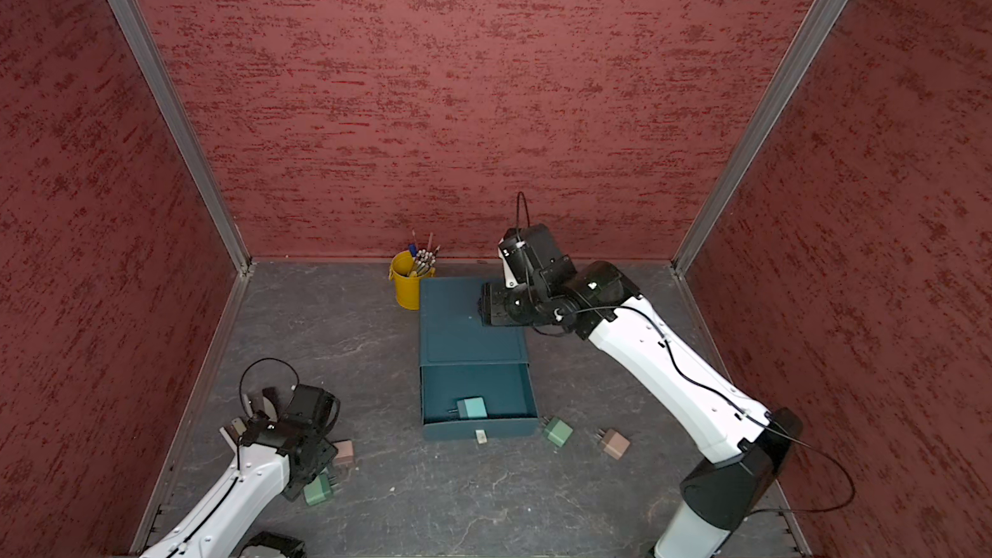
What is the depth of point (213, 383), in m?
1.016
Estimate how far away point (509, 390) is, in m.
0.810
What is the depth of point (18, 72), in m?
0.606
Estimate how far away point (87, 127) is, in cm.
72.6
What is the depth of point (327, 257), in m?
1.250
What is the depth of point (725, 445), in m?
0.445
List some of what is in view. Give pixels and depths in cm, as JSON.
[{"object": "pens in bucket", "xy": [425, 259], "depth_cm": 100.4}]
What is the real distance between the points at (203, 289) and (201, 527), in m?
0.754
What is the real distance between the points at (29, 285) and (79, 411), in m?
0.214
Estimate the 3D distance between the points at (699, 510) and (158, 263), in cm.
98.8
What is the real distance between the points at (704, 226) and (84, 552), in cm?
142.1
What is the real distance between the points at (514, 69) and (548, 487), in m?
0.793
